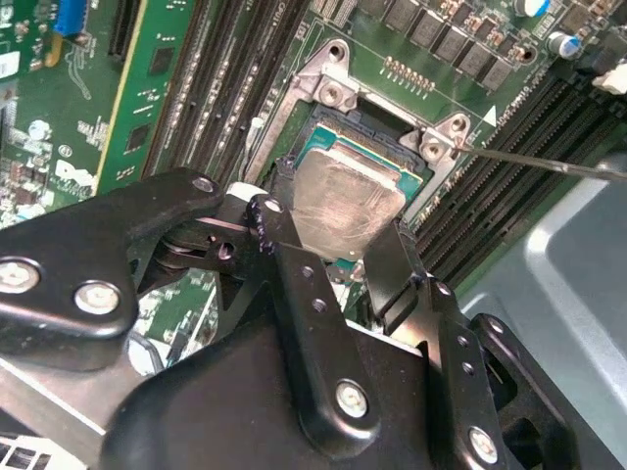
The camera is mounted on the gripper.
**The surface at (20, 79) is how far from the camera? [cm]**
Roughly 14.7 cm from the viewpoint.

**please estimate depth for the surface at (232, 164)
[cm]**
16.4 cm, roughly.

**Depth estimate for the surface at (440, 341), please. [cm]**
About 9.1 cm.

